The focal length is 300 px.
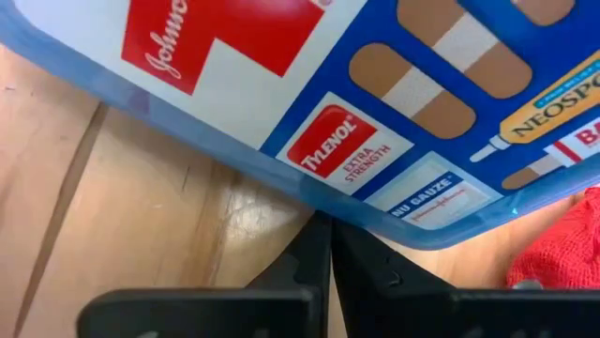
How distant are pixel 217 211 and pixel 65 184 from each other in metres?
0.045

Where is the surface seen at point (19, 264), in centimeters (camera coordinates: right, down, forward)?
(-7.8, 2.5, 8.2)

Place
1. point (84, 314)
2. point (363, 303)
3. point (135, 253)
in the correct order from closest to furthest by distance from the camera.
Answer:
point (84, 314), point (363, 303), point (135, 253)

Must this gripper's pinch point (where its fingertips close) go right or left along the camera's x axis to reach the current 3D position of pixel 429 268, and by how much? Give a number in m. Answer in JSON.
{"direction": "right", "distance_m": 0.047}

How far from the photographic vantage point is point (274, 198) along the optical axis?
0.363 ft

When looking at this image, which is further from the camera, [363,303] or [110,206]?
[110,206]

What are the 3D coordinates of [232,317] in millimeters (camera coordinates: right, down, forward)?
(-8, 17, 35)

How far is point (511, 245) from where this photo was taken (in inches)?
6.26

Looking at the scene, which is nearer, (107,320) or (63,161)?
(107,320)

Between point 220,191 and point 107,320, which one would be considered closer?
point 107,320

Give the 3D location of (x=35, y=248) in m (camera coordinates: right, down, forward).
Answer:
(-0.075, 0.021, 0.084)

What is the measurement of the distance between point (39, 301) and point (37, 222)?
0.022 meters

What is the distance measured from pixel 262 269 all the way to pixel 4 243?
2.86 inches

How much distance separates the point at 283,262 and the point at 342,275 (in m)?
0.024

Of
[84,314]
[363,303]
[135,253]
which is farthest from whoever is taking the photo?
[135,253]

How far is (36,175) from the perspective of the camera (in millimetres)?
87

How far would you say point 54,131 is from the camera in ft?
0.297

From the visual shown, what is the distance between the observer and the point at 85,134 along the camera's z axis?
0.306 ft

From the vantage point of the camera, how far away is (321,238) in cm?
8.2

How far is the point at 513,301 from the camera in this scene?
34mm

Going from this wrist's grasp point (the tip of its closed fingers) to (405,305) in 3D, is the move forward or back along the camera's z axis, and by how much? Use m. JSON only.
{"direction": "back", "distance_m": 0.063}

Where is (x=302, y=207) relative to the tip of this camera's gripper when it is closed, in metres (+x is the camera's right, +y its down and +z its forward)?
(-0.010, -0.006, 0.005)

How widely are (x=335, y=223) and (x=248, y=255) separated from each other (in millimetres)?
33

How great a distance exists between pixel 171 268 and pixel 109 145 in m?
0.044

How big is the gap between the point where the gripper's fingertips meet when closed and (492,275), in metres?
0.101

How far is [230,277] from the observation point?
0.102m

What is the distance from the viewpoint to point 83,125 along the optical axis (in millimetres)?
93
